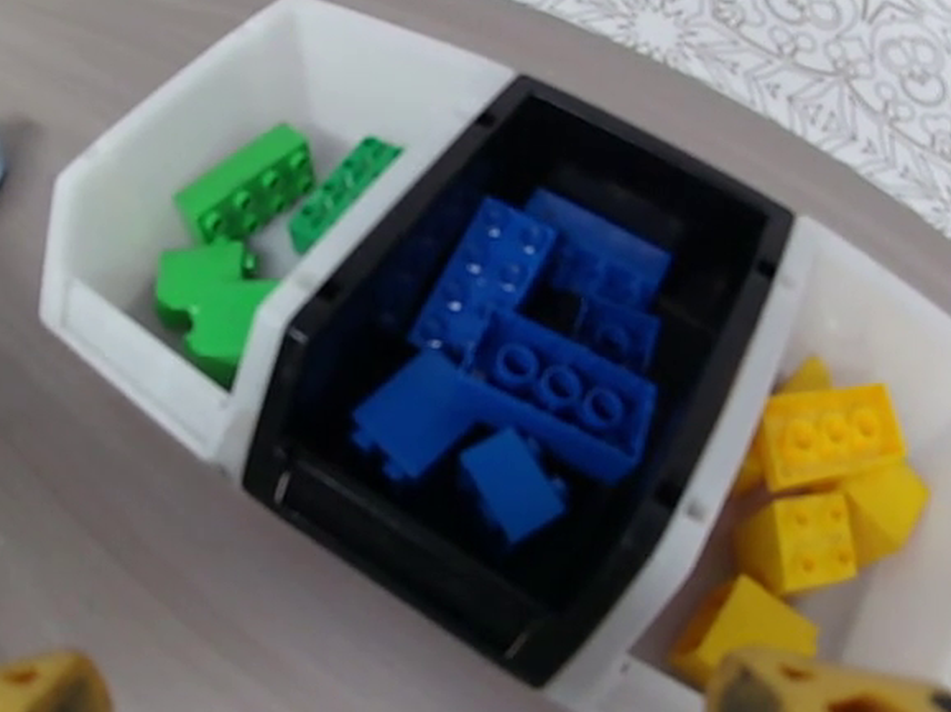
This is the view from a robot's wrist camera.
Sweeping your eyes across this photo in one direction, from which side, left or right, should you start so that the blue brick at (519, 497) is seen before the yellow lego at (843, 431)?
left

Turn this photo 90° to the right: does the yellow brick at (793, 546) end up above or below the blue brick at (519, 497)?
below

